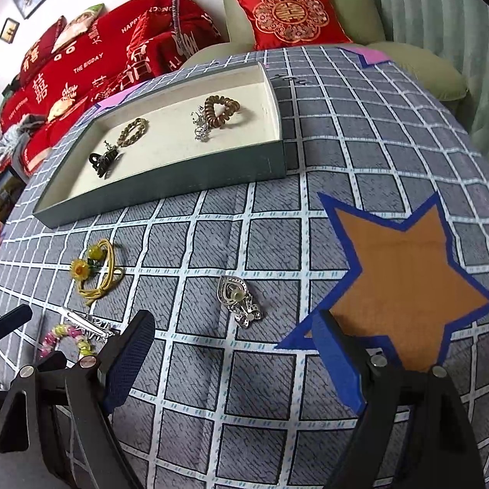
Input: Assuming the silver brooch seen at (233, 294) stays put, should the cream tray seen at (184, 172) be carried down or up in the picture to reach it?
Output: Down.
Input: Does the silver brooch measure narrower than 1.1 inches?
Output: Yes.
